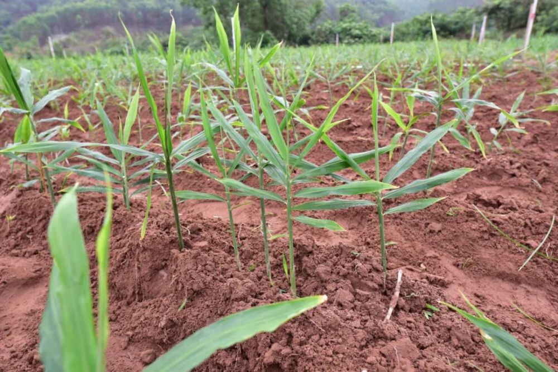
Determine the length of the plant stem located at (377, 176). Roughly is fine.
0.35 m
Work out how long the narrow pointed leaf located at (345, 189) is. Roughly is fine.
0.15 m
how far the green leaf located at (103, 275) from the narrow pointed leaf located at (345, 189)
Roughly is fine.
0.40 m
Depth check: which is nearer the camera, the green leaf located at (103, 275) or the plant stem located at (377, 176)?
the green leaf
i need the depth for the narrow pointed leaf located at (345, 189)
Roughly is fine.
0.67 m
